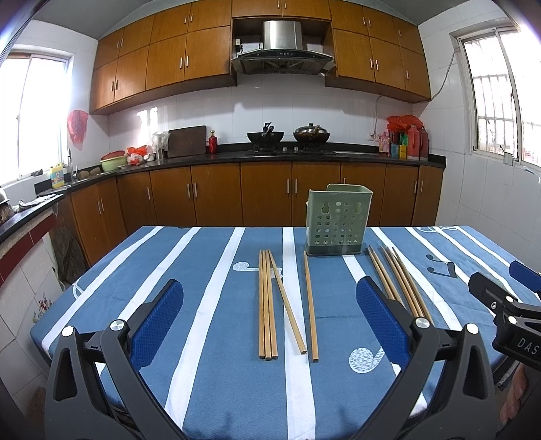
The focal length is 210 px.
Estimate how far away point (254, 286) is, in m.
0.344
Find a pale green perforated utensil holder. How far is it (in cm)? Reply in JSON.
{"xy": [337, 213], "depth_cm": 39.7}
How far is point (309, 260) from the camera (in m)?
0.420
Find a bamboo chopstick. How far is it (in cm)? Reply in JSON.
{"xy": [307, 269], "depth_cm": 38.1}
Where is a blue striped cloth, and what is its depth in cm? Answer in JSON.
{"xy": [207, 375], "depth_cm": 18.1}
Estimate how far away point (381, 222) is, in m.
1.644
